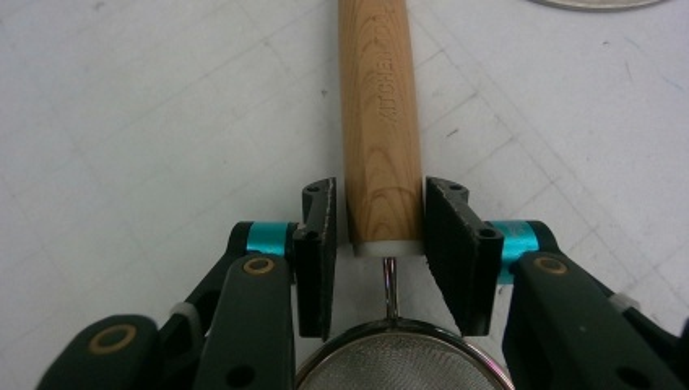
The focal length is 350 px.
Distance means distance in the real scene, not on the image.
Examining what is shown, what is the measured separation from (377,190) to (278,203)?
0.120ft

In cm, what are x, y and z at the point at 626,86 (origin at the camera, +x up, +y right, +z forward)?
(3.8, 9.9, 12.2)

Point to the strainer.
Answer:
(402, 359)

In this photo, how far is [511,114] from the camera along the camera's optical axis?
12.0cm

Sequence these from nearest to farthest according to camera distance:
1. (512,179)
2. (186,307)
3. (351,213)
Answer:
(186,307), (351,213), (512,179)

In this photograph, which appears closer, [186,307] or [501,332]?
[186,307]

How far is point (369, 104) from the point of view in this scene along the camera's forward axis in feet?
0.325

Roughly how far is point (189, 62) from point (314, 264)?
0.092m

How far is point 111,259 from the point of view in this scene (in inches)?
4.26

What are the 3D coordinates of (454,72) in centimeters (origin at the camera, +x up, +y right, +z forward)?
(4.2, 3.8, 12.2)

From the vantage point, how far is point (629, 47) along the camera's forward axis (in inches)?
4.94

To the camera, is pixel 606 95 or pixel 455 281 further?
pixel 606 95

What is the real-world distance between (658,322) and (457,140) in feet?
0.271

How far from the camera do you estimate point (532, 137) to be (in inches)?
4.65

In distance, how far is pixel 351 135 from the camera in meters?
0.105

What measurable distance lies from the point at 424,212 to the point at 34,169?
12.3 centimetres

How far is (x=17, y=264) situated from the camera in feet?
0.352

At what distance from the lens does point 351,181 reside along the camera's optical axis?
0.309 feet
